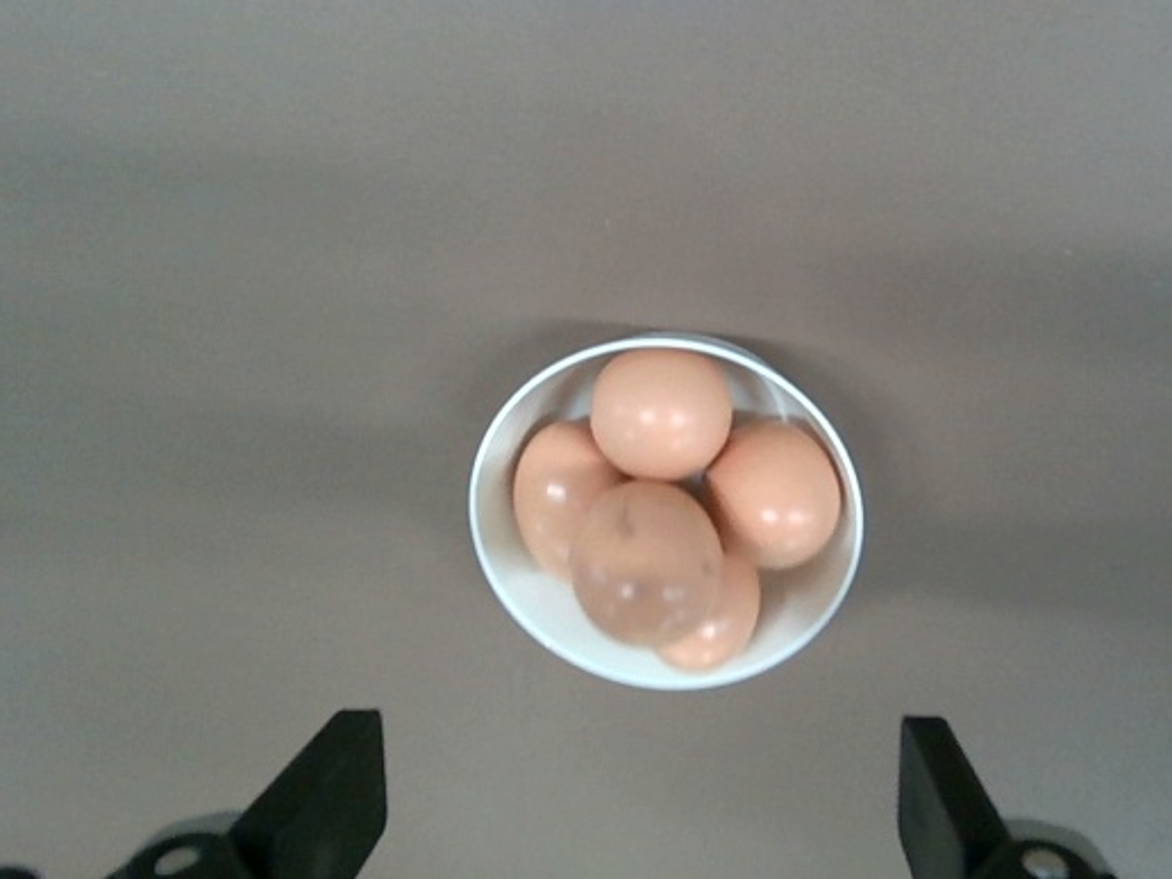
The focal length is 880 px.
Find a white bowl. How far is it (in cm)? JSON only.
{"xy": [800, 598], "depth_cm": 28.1}
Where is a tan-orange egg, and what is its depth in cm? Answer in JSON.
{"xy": [775, 496], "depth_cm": 25.5}
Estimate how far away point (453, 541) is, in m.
0.324
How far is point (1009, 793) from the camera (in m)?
0.351
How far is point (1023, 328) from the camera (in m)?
0.280
